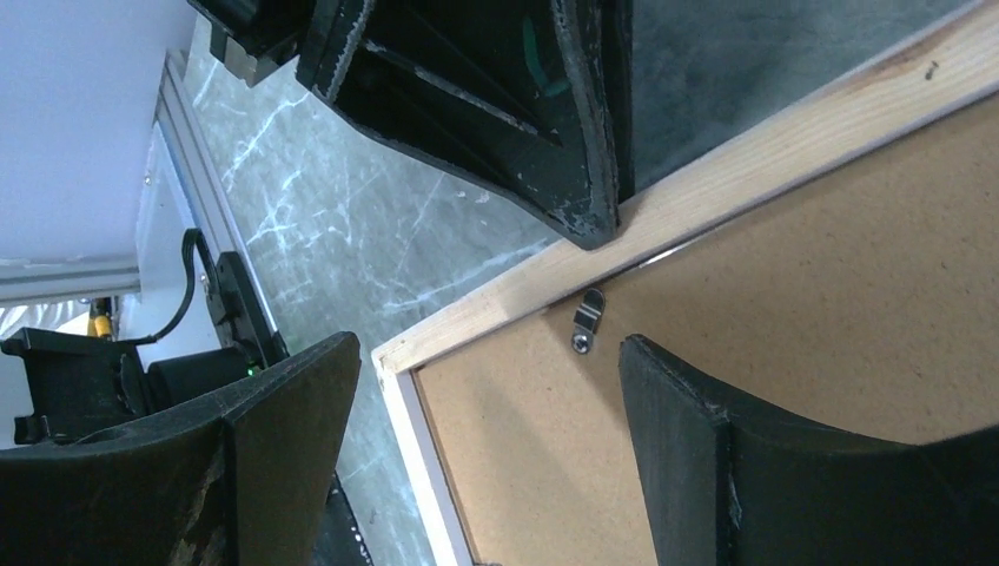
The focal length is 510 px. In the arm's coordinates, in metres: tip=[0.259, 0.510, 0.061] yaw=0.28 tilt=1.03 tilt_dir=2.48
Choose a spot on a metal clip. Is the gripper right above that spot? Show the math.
Metal clip: pixel (591, 309)
Going straight down, the gripper lands at: (560, 329)
Gap right in the image ≈ 0.014 m
Gap up in the image ≈ 0.008 m
Image right, in the arm's axes = (cos(yaw), sin(yaw)) = (cos(0.28), sin(0.28)) = (0.961, 0.276)
Image up, in the arm's axes = (-sin(yaw), cos(yaw)) = (-0.276, 0.961)
Move = gap right × image right + gap up × image up = 0.014 × (0.961, 0.276) + 0.008 × (-0.276, 0.961) = (0.011, 0.012) m
Target = tip + move = (0.259, 0.510) + (0.011, 0.012) = (0.270, 0.522) m
Length of the move = √(0.011² + 0.012²) = 0.016 m
Lined up (within 0.02 m)? 0.016 < 0.02, so yes
